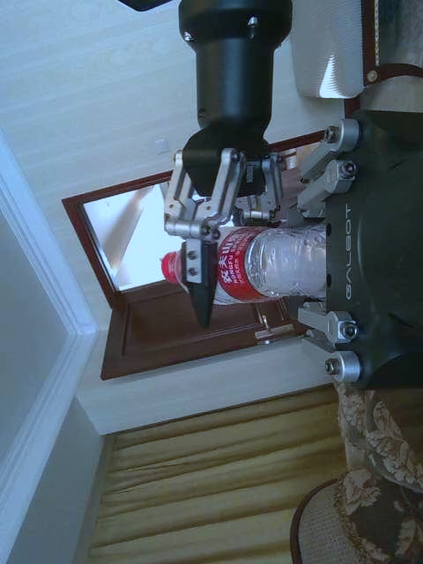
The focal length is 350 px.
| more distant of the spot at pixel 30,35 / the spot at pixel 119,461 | the spot at pixel 119,461 |
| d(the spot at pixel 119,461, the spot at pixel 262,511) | 1.18 meters |
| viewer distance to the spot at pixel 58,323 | 2.68 meters |
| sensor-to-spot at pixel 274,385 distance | 2.30 meters |
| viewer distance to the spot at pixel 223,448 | 2.56 meters |
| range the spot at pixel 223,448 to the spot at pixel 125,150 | 2.19 meters |
